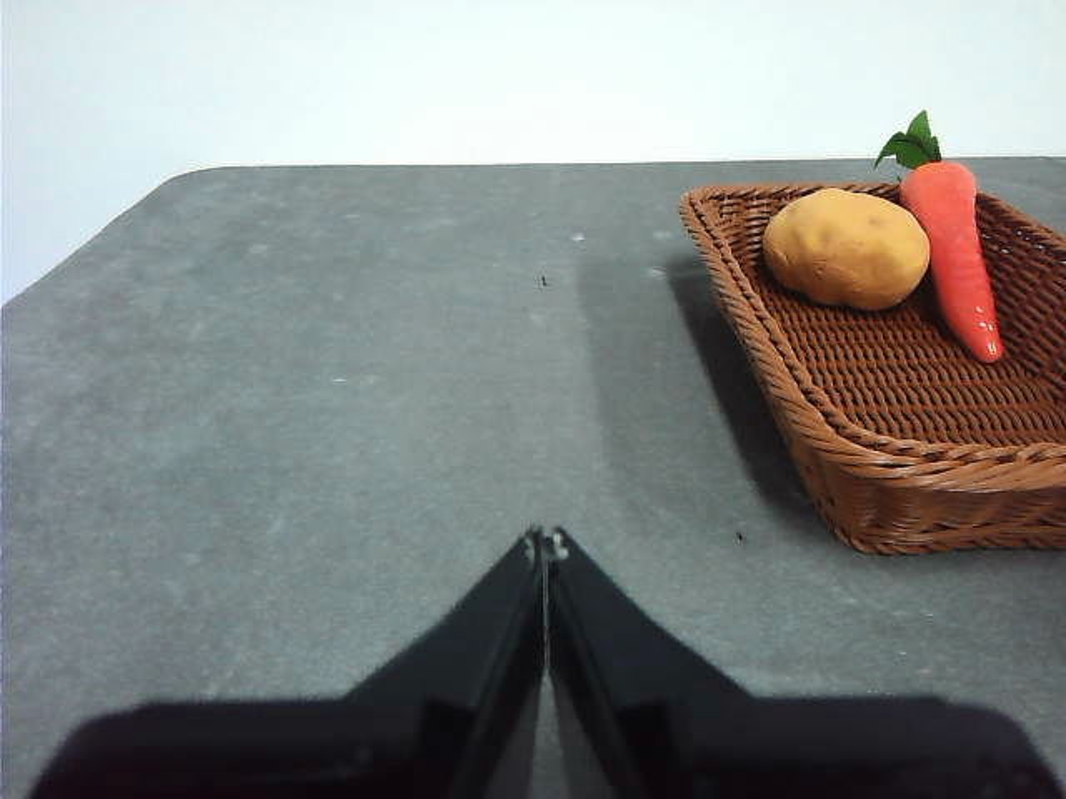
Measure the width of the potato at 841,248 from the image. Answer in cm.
Best guess: 6.2 centimetres.
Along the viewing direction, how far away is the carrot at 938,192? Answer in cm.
Its depth is about 43.9 centimetres.
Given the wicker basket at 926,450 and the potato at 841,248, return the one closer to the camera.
That's the wicker basket.
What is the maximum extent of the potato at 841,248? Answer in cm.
It's about 8.7 centimetres long.
